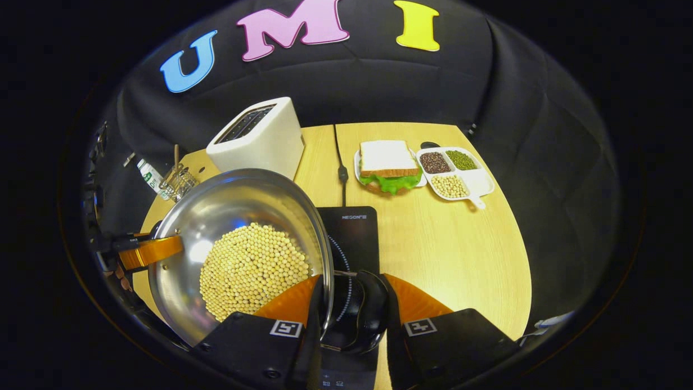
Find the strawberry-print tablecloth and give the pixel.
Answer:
I can't tell, because I don't see any strawberry-print tablecloth.
Which is the closer of the two, point (457, 105) or point (319, 291)?
Answer:
Point (319, 291).
